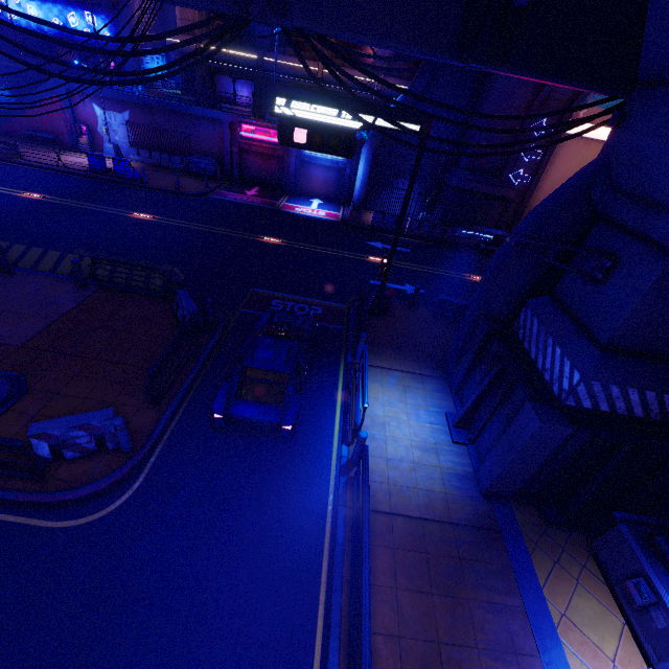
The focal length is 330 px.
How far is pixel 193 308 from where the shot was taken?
11.0 meters

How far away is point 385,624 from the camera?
19.4ft

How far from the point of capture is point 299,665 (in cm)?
545

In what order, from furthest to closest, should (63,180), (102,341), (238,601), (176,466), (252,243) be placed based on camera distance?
(63,180) → (252,243) → (102,341) → (176,466) → (238,601)

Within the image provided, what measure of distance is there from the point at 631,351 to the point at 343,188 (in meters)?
26.0

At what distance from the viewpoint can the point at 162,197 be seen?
22375 mm

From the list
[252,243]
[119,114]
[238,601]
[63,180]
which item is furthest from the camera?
[119,114]

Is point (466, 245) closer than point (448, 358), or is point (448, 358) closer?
point (448, 358)

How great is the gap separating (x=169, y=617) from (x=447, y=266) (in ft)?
66.2

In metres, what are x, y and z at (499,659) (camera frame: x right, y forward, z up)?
(2.84, 5.78, -5.61)

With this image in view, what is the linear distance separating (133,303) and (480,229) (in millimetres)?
11658

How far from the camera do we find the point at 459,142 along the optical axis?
8.83 meters

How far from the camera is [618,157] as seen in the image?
6098mm

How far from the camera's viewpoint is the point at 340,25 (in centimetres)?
744

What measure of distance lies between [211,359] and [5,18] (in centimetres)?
4870

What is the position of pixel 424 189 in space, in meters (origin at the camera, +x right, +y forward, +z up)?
(7.07, 26.17, 11.33)

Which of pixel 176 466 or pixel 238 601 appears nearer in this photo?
pixel 238 601

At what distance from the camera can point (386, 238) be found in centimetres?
2298

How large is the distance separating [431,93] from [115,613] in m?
28.9

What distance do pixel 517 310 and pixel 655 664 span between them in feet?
24.3

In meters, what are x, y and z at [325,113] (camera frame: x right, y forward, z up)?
(-0.28, 10.70, 7.07)

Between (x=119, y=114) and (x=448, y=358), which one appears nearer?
(x=448, y=358)

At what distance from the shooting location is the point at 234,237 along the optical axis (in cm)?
1889
